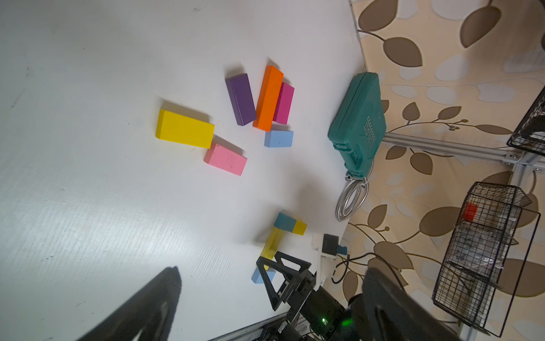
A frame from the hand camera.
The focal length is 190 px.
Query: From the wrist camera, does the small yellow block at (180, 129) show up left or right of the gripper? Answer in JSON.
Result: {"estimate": "left"}
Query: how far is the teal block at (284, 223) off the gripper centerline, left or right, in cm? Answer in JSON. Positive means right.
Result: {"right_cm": 2.8}
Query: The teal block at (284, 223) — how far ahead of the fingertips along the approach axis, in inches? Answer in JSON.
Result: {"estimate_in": 10.1}
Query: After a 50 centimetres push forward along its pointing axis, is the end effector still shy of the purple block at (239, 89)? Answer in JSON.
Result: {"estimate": false}
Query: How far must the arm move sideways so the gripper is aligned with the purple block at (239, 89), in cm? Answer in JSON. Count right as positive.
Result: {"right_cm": -4.4}
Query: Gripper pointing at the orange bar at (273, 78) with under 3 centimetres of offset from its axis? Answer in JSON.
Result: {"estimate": false}
